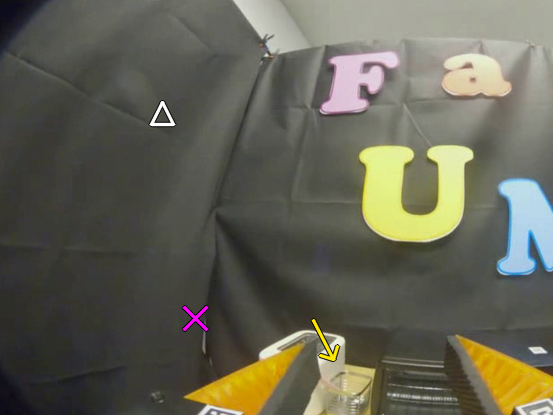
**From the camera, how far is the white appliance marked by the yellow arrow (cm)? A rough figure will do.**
54 cm

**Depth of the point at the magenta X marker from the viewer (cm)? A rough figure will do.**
85 cm

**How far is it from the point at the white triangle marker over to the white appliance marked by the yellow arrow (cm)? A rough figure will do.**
92 cm

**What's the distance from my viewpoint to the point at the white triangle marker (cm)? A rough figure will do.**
84 cm

